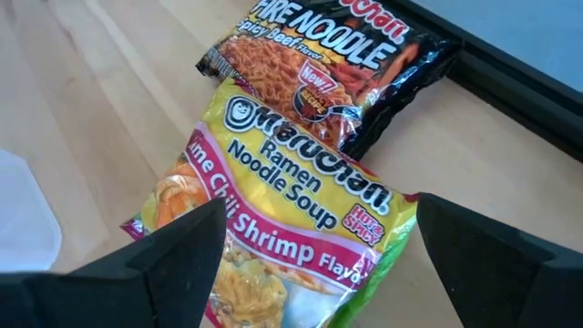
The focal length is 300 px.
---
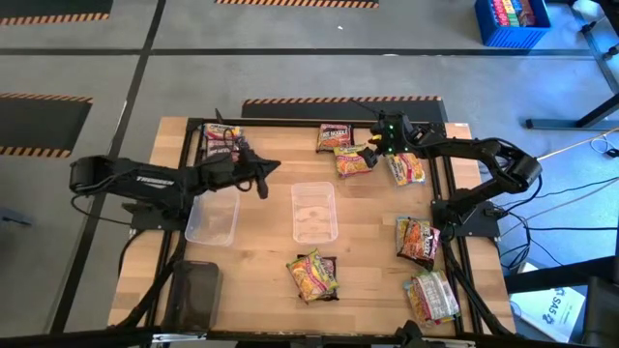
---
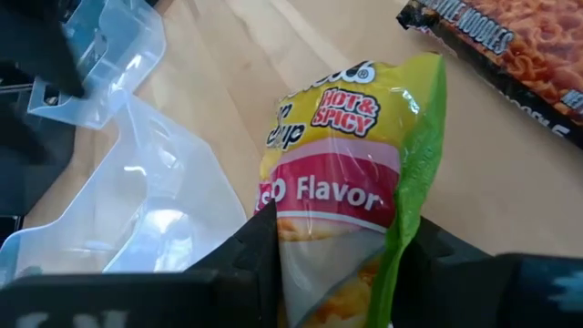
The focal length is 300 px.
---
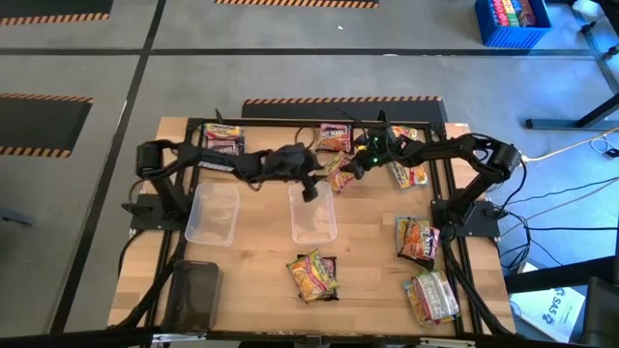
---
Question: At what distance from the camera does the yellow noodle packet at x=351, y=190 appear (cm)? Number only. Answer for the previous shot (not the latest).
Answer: 7.2

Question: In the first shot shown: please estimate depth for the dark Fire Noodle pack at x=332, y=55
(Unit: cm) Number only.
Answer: 17.9

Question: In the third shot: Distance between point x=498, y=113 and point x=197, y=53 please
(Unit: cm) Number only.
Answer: 30.7

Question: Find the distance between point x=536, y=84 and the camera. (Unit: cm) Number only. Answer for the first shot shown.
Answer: 16.2

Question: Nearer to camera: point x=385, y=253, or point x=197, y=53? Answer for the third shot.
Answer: point x=385, y=253

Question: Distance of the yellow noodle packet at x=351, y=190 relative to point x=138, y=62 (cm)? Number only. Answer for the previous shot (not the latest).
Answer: 43.8

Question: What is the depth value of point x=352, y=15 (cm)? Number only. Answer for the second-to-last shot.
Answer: 21.9

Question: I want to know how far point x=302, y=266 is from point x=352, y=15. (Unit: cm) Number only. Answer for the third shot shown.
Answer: 20.5

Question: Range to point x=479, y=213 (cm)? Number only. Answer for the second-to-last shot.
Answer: 13.3

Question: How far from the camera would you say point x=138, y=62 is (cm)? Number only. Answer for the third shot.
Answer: 41.4

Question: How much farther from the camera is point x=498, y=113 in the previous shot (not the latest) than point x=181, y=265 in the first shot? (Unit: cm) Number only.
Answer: 6.7

